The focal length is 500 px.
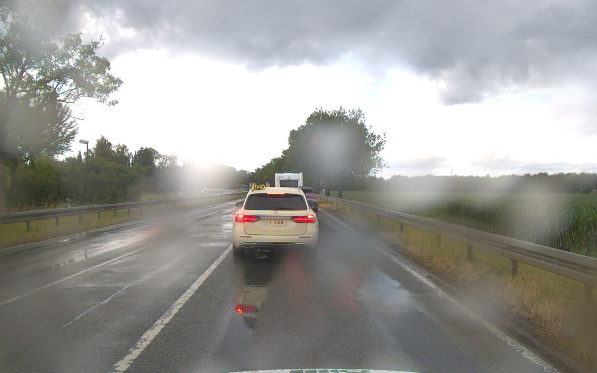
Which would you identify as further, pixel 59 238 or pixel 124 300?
pixel 59 238

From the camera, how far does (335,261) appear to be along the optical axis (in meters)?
10.1

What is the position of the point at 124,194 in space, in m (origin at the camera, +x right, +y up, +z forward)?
(-21.59, -1.30, 60.62)

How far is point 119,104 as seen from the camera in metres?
27.6

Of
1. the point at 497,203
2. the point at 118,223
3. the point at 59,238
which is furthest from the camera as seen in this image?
the point at 497,203

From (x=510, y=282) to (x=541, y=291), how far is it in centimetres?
74

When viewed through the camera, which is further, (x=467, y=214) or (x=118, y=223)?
(x=467, y=214)

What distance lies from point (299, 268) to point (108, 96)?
21006mm

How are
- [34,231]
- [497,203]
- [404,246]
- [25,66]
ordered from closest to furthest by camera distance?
[404,246]
[34,231]
[25,66]
[497,203]

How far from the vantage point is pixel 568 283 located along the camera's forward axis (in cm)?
731

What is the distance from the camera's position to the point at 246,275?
990cm

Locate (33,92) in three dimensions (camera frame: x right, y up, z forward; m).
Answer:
(-12.11, 3.88, 22.54)

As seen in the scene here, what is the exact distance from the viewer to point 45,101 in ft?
73.8

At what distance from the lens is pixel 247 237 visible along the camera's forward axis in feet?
32.2

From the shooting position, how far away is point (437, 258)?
1011 cm

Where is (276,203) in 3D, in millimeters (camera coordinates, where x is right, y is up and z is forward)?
(-535, -377, 9922)

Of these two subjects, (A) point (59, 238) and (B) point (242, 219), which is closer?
(B) point (242, 219)

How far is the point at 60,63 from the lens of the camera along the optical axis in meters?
22.0

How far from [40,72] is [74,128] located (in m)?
40.6

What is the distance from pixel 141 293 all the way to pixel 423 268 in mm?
5042

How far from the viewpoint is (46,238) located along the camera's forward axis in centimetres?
1519

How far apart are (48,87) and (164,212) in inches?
372

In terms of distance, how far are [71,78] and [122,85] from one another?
275 centimetres
